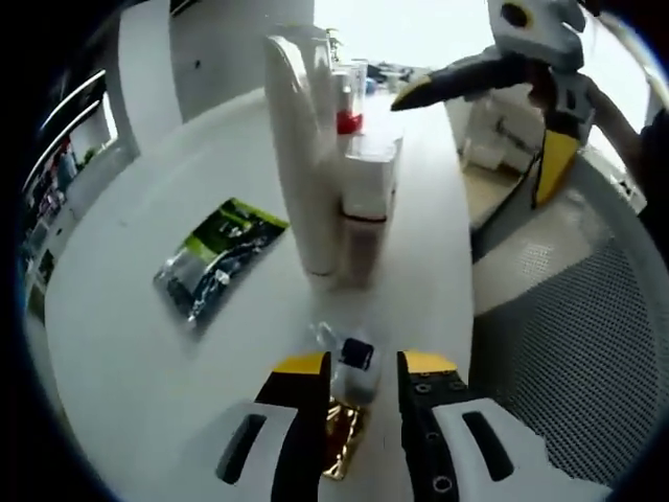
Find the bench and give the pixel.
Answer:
[125,345]

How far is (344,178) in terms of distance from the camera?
0.361ft

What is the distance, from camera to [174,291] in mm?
178

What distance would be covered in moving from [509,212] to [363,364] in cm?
20.9

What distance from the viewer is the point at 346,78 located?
0.337 ft

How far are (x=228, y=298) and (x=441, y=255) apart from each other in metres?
0.21

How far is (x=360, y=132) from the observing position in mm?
120

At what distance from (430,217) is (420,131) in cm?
30.9

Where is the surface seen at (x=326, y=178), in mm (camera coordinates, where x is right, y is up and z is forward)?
(-14, 39, 103)

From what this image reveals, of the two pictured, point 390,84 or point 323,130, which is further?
point 390,84

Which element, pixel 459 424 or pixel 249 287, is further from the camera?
pixel 249 287

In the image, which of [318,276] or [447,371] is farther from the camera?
[318,276]

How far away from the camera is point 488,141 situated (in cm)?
157.1

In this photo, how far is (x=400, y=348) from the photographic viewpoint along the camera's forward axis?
159 millimetres

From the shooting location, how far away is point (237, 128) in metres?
0.47

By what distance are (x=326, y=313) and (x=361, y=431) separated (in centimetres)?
9.8

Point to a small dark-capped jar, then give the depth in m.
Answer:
(355,361), 0.151 m

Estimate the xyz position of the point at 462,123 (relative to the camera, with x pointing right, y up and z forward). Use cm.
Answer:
(102.6, 128.4, 166.6)

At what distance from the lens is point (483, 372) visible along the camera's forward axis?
5.66 inches
